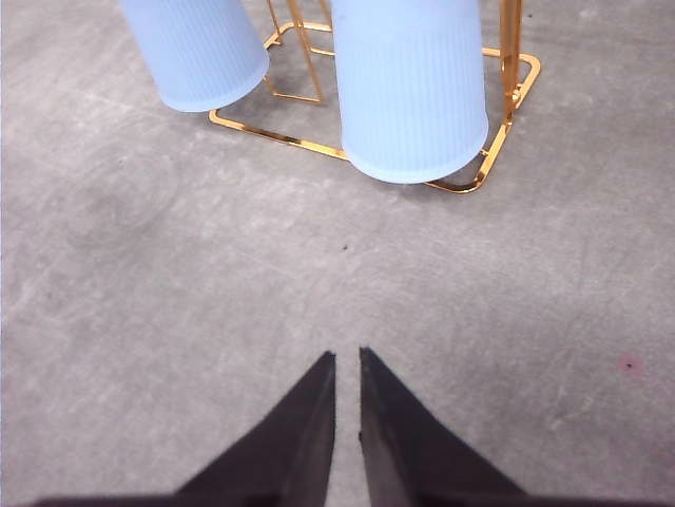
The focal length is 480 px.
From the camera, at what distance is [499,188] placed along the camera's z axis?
28.6 cm

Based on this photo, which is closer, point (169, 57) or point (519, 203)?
point (519, 203)

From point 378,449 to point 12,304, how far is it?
0.331m

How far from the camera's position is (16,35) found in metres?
0.552

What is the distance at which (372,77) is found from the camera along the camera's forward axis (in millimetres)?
217

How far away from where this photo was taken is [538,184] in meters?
0.281

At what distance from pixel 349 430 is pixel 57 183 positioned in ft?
1.029

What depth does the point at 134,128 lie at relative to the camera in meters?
0.401

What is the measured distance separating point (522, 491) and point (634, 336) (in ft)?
0.631

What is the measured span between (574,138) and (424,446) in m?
0.268

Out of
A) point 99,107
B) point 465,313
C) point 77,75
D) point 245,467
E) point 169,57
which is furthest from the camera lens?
point 77,75

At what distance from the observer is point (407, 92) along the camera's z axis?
21.8cm

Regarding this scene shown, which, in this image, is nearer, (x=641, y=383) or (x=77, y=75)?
(x=641, y=383)

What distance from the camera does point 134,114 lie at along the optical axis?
1.351 feet

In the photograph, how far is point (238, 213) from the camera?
1.061 ft

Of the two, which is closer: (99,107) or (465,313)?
(465,313)

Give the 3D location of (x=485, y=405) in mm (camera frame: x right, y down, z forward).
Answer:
(65, 71, 223)

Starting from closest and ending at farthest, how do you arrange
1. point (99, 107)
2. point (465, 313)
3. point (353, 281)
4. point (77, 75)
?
1. point (465, 313)
2. point (353, 281)
3. point (99, 107)
4. point (77, 75)

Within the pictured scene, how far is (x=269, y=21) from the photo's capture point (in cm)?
44.3

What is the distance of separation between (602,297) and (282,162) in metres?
0.219

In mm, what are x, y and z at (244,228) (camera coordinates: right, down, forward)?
(-68, -16, 315)

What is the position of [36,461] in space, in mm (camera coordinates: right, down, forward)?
(-169, 114, 260)

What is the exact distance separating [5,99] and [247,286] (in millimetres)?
379
